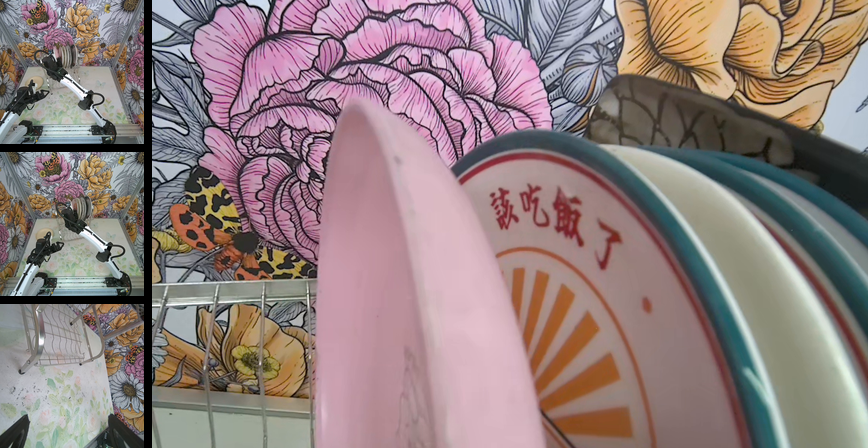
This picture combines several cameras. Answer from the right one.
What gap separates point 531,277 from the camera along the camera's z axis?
14.0 cm

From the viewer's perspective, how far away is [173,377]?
464 mm

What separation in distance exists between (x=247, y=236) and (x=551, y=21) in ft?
1.17

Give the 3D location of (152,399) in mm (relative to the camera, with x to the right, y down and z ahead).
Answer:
(-460, 209, 440)

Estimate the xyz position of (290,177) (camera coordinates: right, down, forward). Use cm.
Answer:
(-21.9, -4.2, 37.9)

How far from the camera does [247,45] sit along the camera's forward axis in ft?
1.06

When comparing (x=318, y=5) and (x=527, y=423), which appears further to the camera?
(x=318, y=5)

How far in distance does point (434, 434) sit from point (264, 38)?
373 millimetres

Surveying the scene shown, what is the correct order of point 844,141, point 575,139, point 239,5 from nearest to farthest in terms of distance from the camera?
point 575,139
point 239,5
point 844,141

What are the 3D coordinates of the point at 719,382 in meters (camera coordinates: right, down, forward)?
(0.041, 0.030, 0.085)

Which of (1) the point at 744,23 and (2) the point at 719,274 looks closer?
(2) the point at 719,274

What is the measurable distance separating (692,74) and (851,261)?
0.35 m

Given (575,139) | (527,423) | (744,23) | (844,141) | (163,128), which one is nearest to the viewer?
(527,423)

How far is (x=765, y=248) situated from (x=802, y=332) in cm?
1.8

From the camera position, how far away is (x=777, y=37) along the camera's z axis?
1.359 ft

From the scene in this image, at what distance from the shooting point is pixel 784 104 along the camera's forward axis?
44.6 centimetres

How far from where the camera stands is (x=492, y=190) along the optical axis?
0.16 meters

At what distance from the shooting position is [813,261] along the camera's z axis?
10.2 centimetres

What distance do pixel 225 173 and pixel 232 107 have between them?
0.210 feet

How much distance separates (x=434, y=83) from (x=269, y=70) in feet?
0.47

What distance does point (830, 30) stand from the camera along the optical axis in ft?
1.38

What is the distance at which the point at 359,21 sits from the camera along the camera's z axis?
336 millimetres

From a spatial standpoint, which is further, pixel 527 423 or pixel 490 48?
pixel 490 48
